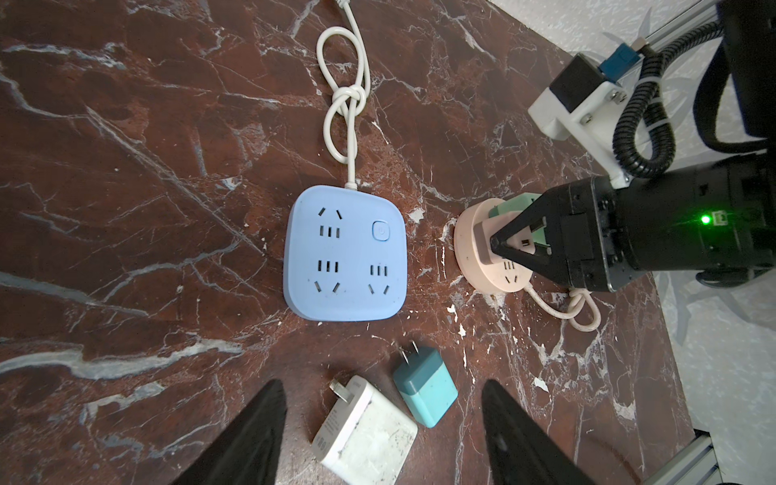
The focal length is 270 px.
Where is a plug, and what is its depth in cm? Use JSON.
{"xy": [421, 378], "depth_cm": 22.4}
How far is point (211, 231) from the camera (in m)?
0.199
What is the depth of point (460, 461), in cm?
25.5
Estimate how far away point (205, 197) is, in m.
0.201
